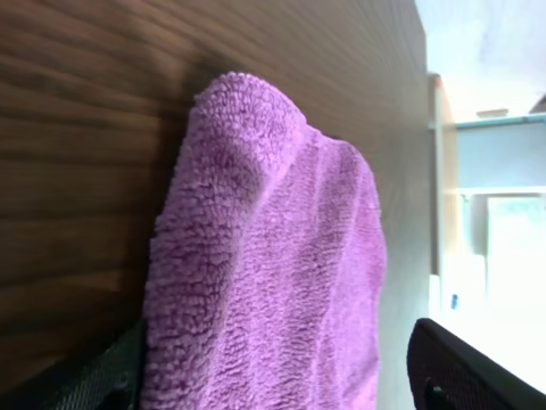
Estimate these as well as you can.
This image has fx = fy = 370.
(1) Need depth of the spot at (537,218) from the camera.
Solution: Approximately 295.7 centimetres.
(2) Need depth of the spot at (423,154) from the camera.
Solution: Approximately 78.4 centimetres.
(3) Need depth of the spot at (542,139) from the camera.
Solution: Approximately 288.7 centimetres.
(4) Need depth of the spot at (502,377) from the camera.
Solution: Approximately 6.3 centimetres.
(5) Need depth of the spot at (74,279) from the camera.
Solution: Approximately 8.4 centimetres.
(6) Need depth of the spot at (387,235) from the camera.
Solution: Approximately 41.8 centimetres.
